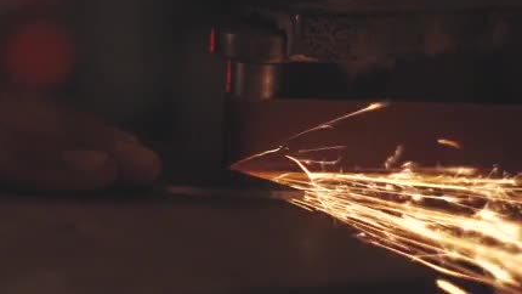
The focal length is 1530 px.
In reality, the silver metal cylinder at (251, 80) is 0.022 m wide.
From where the picture was taken, the silver metal cylinder at (251, 80) is about 0.670 m away.
